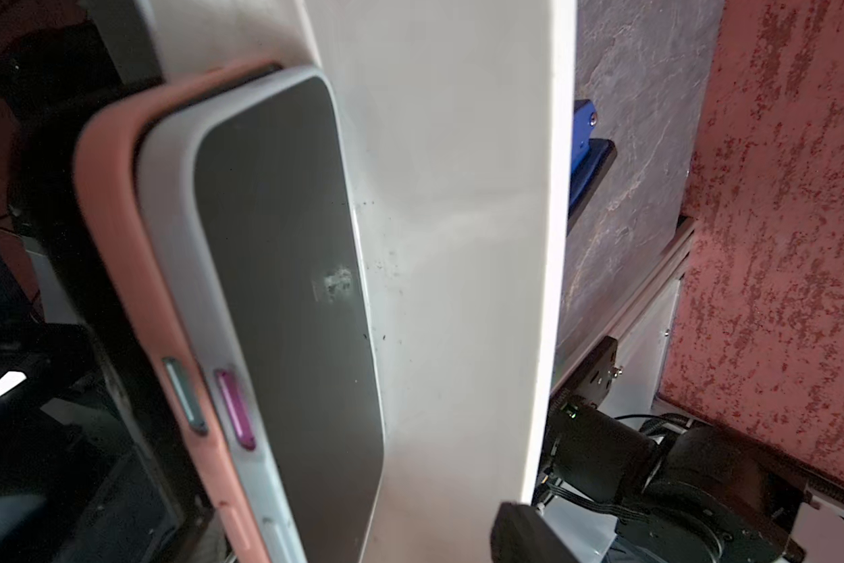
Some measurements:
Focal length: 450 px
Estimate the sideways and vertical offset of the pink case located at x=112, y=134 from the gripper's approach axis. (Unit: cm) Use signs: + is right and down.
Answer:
(-4.2, -7.3)
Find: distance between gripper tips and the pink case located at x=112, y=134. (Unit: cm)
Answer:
8.5
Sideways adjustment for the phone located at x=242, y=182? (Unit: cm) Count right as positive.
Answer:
-2.4
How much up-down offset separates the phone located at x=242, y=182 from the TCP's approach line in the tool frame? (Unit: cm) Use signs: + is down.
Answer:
-6.2
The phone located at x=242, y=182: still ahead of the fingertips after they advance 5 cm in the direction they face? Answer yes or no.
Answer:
No.
